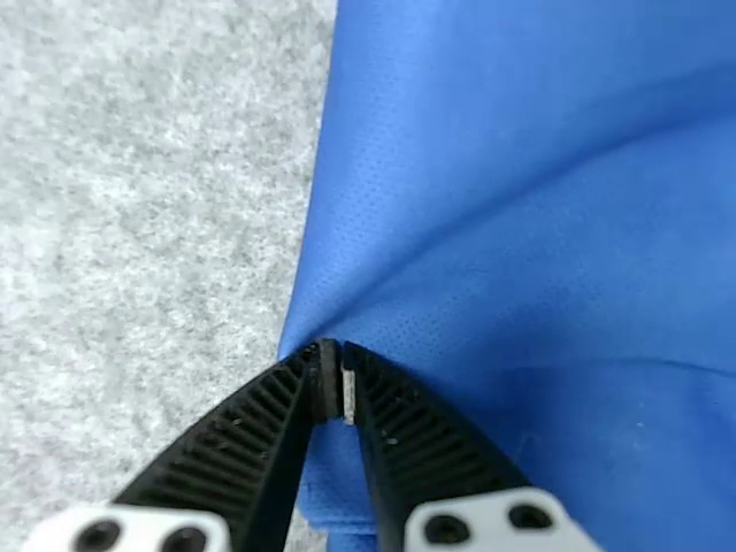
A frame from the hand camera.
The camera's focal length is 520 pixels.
Q: Quick one: depth of the point at x=529, y=44?
A: Approximately 102 millimeters.
Q: Compute the depth of the point at x=93, y=345 in camera coordinates.
A: Approximately 114 millimeters.
Q: The point at x=77, y=386 to the point at x=529, y=44, how far?
A: Approximately 119 millimeters.
Q: What's the distance from my viewpoint to the point at x=185, y=293?
A: Approximately 113 millimeters.
Q: Checking: how far is the point at x=77, y=386 from my camera right now?
A: Approximately 116 millimeters.
